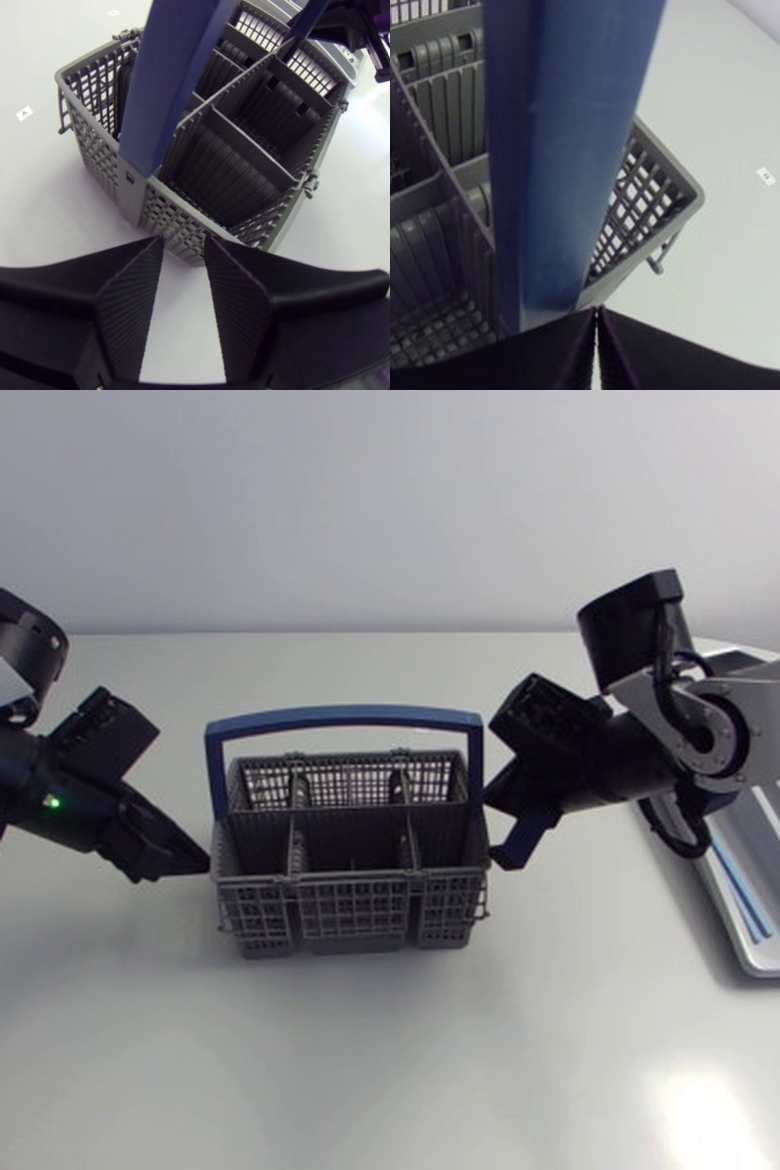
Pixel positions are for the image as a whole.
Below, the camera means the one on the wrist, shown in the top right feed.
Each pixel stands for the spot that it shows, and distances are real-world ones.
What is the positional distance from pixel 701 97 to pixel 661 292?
22.0 centimetres

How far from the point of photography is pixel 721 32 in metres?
0.470

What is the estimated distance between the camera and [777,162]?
34.3cm

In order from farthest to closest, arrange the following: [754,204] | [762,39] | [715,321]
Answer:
1. [762,39]
2. [754,204]
3. [715,321]

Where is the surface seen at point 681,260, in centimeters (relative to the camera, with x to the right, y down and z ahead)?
(6.7, 4.5, 25.8)

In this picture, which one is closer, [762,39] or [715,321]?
[715,321]

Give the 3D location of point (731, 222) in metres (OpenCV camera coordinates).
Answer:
(0.116, 0.021, 0.288)

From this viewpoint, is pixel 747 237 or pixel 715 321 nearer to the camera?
pixel 715 321

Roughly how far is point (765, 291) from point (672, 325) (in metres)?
0.085

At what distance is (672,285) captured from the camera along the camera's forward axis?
0.246m

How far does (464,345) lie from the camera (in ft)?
0.637

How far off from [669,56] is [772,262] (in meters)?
0.248

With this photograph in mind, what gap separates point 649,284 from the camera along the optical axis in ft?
0.796

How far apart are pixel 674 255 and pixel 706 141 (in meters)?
0.128

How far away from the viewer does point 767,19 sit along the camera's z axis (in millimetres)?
522

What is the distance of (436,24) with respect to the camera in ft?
0.666

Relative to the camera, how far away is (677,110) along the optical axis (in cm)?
34.7
